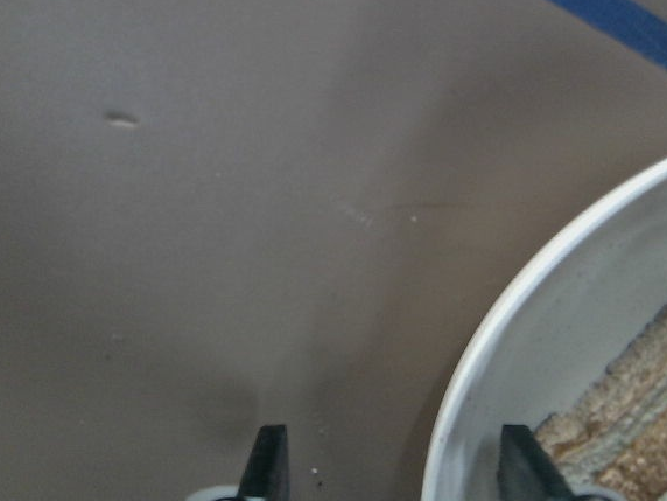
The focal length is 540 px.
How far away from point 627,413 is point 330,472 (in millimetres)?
87

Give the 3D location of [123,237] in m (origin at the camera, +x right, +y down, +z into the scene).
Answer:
(-0.052, -0.003, 0.136)

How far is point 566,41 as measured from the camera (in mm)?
136

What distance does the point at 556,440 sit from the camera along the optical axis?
0.494 feet

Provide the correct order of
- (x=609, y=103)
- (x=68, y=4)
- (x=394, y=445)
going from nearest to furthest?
(x=68, y=4) → (x=609, y=103) → (x=394, y=445)

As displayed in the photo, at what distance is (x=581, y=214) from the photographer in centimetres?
14.7

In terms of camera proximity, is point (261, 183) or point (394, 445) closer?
point (261, 183)

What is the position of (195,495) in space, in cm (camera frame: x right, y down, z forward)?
(-3.8, 6.7, 14.8)

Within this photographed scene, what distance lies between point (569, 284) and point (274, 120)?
0.306 ft

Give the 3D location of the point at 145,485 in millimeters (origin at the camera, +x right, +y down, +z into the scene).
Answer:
(-54, 67, 156)

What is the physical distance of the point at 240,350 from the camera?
0.486ft

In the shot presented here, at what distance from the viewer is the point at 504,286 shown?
152 millimetres

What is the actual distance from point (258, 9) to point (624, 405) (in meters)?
0.141

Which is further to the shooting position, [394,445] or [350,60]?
[394,445]

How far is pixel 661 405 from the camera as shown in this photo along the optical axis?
0.146m

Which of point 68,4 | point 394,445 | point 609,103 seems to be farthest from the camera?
point 394,445

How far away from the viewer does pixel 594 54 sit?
0.137m

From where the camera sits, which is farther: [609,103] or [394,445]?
[394,445]

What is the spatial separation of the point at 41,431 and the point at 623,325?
0.166 metres

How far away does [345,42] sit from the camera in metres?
0.130

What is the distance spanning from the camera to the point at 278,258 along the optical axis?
14.2 cm

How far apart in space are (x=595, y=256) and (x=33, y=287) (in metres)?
0.149

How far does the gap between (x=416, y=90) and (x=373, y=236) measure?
3.9 centimetres
